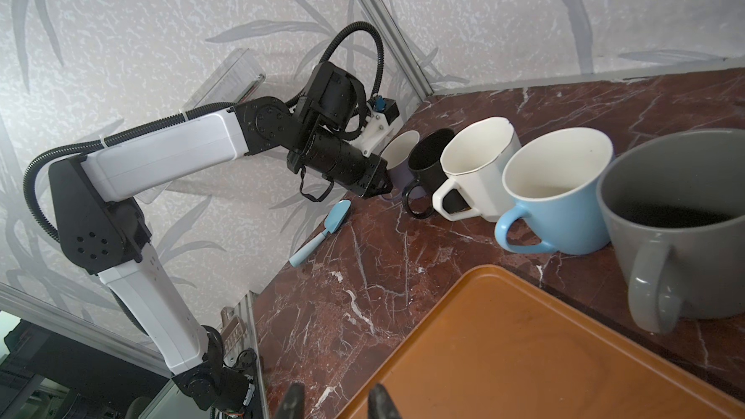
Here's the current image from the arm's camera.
Which way, left or right, should you tell someone standing behind the camera and facing the same way to turn so the handle at x=517, y=213 is straight ahead? Right
Sideways bump of the handle at x=517, y=213 with the gripper: leading edge is left or right, camera view? Right
